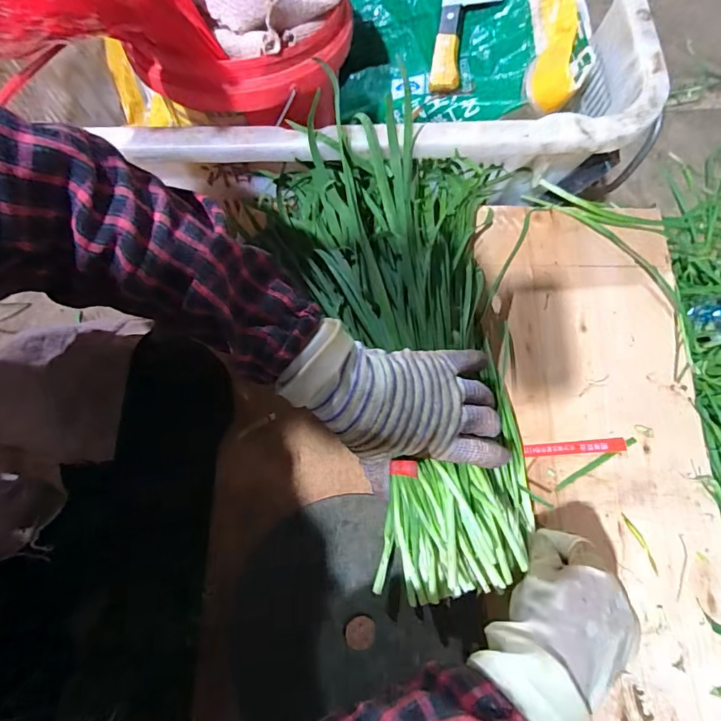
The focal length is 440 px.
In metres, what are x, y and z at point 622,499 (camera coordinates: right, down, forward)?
(0.238, 0.126, 0.402)

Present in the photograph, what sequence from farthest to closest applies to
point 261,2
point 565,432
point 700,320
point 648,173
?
point 648,173 > point 700,320 > point 565,432 > point 261,2

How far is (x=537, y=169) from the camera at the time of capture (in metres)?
0.450

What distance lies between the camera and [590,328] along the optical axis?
1.464ft

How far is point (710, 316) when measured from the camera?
495mm

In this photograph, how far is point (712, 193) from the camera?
2.459 feet

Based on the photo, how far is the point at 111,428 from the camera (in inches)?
13.15

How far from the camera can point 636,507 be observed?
40.0 centimetres

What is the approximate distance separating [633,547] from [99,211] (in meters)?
0.485

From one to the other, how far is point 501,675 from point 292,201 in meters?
0.443

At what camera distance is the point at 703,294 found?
51.4 centimetres

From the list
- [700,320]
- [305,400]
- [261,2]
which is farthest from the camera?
[700,320]

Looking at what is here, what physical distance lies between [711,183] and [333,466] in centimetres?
82.1

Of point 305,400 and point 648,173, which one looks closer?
point 305,400

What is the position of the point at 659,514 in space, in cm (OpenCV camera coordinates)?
(27.0, 13.8, 39.8)

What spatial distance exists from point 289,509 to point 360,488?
6.6 centimetres

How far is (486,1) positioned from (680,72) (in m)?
0.634

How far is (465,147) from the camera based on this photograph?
1.290ft

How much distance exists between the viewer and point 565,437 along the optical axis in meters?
0.418

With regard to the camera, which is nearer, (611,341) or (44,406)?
(44,406)

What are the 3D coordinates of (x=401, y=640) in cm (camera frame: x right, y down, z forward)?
(3.4, 23.0, 36.3)

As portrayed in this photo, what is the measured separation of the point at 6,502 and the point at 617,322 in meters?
0.553
